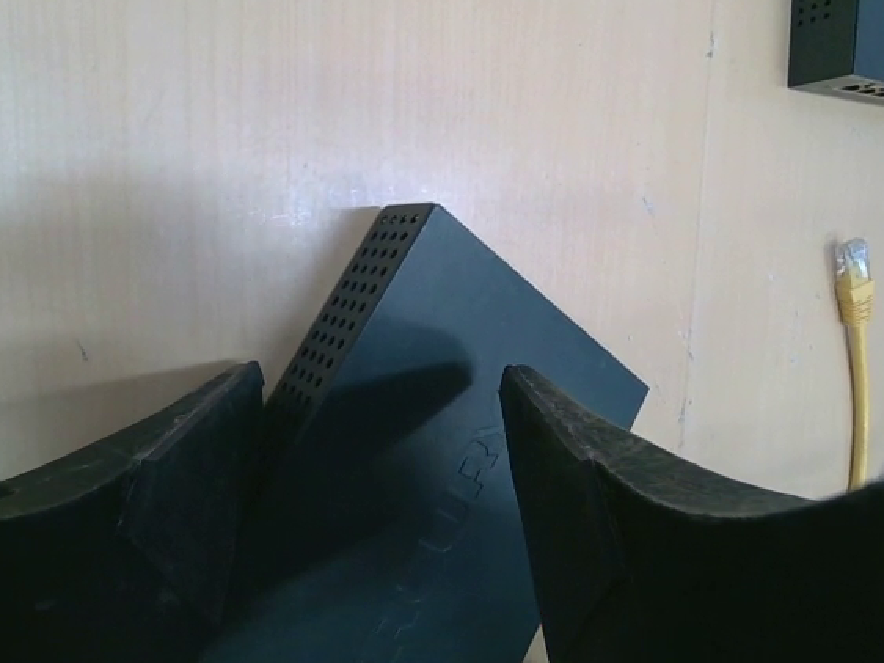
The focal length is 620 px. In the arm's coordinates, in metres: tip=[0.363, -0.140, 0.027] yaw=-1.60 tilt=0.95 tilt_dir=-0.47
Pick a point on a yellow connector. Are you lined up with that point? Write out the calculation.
Yellow connector: at (853, 283)
Where the gripper would land if lowered straight down: (382, 375)
Error right in the picture: about 0.274 m
Error up in the picture: about 0.017 m
Picture right, in the arm's axes = (cos(yaw), sin(yaw)) = (cos(-1.60), sin(-1.60)) = (-0.029, -1.000)
Picture up, in the arm's axes = (-sin(yaw), cos(yaw)) = (1.000, -0.029)
Move = error right * picture right + error up * picture up = 0.274 * (-0.029, -1.000) + 0.017 * (1.000, -0.029) = (0.009, -0.274) m
Target = tip + move = (0.363, -0.140) + (0.009, -0.274) = (0.372, -0.414) m
Length of the move = sqrt(0.009^2 + (-0.274)^2) = 0.274 m
Lined up (within 0.02 m)? 0.274 >= 0.02, so no
